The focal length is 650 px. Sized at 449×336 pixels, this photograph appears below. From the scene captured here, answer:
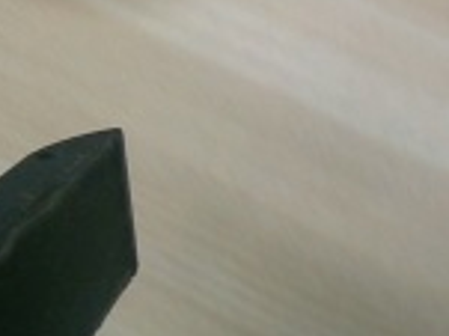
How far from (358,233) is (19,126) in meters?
0.089

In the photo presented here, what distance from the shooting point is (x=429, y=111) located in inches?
6.23

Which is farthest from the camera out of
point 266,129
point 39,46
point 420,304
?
point 39,46

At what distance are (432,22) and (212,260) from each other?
0.280ft

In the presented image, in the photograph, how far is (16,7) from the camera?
19.1cm

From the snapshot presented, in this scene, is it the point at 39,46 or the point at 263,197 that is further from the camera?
the point at 39,46

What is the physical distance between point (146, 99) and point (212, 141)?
2.1 cm

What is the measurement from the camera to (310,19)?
175mm

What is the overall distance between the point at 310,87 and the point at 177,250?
0.171ft

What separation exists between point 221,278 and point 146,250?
1.9cm

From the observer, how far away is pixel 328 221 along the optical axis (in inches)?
5.99

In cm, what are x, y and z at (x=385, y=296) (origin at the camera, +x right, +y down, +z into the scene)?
(3.6, 2.9, 14.3)

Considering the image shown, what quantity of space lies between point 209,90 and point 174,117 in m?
0.011

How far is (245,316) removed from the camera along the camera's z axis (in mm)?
148

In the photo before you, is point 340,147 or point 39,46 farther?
point 39,46

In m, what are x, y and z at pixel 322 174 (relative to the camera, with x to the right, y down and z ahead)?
(0.024, 0.001, 0.157)

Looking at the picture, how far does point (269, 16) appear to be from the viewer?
0.177 metres

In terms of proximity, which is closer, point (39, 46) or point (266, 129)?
point (266, 129)

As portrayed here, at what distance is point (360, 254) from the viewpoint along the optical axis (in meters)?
0.148

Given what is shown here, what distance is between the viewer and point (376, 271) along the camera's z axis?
0.478 feet

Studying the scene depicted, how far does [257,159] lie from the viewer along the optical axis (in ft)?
0.530

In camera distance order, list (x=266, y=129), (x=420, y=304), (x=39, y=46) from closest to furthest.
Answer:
(x=420, y=304)
(x=266, y=129)
(x=39, y=46)

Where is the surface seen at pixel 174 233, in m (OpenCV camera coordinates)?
(-0.011, 0.015, 0.158)
